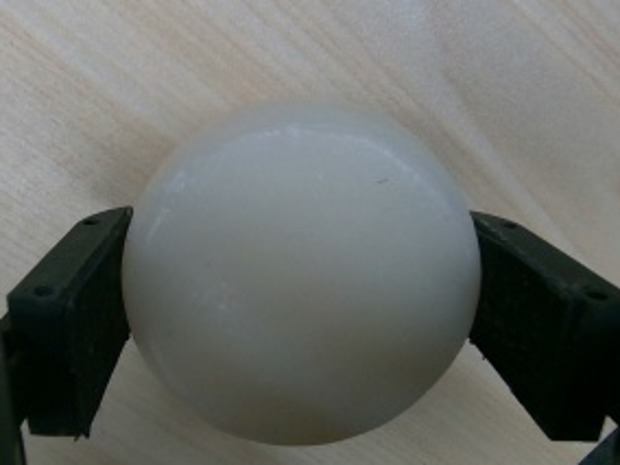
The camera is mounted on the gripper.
the round white soap bar, width
about 2.5 in
